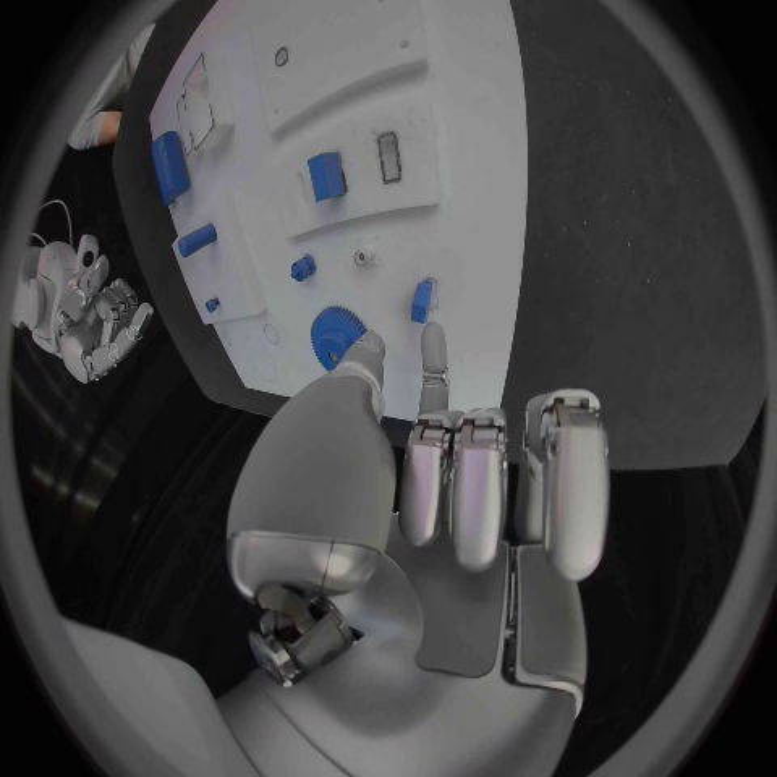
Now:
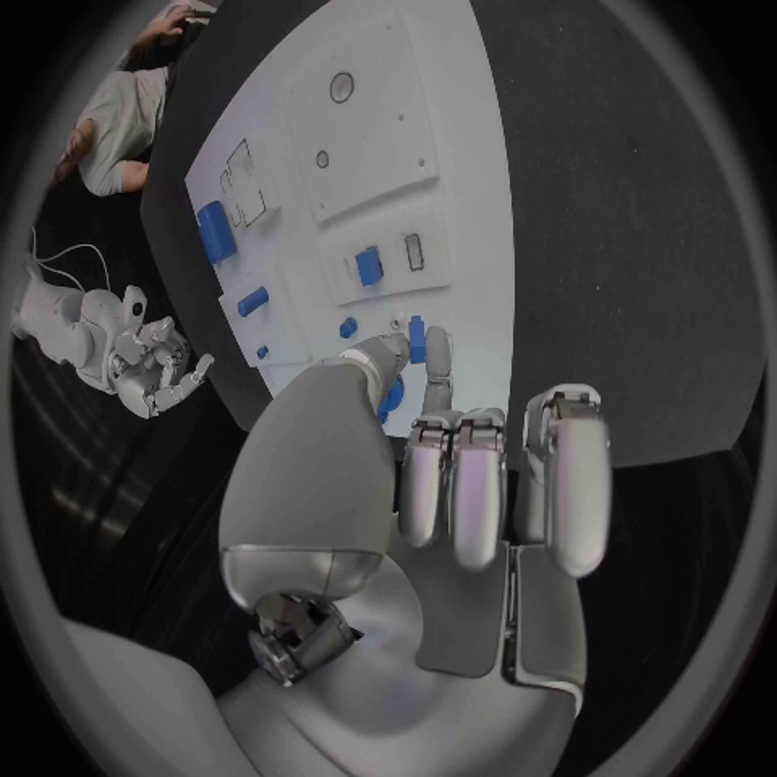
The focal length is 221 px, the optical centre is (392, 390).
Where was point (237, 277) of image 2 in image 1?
[190, 217]
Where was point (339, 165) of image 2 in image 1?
[299, 60]
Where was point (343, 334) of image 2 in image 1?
[296, 275]
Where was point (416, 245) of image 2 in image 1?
[392, 147]
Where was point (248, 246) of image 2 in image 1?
[201, 178]
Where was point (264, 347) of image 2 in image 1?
[215, 298]
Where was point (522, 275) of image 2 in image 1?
[535, 206]
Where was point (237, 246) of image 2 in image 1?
[190, 181]
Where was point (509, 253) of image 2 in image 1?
[520, 170]
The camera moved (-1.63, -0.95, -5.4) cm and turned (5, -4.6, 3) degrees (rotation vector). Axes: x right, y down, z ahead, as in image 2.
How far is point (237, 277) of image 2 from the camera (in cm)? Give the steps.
In image 1: (190, 217)
Lens distortion: too large to triangulate
Estimated depth ≈ 25.1 cm
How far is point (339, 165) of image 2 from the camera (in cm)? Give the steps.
In image 1: (299, 60)
Lens distortion: too large to triangulate
Estimated depth ≈ 13.9 cm
